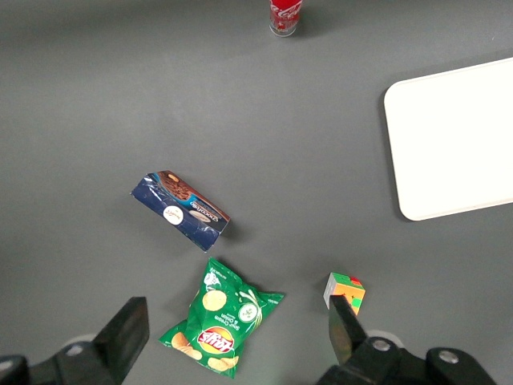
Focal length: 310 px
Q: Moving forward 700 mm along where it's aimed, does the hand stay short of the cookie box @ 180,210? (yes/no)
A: no
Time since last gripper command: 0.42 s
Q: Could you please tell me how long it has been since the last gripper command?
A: 0.42 seconds
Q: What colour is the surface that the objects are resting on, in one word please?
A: Grey
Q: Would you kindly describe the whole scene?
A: Several items are spread out on a plain flat surface, including a bag of Lay's crisps, a dark blue cookie box, a colourful puzzle cube and part of a red can at the top. A white rectangular object with rounded corners lies at the right edge. Two dark gripper fingers reach in from the bottom of the picture.
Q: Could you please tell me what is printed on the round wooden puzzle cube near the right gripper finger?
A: The puzzle cube isn't round or wooden; it is a square-sided cube with coloured faces.
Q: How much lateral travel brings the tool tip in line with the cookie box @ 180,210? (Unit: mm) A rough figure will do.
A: 116 mm left
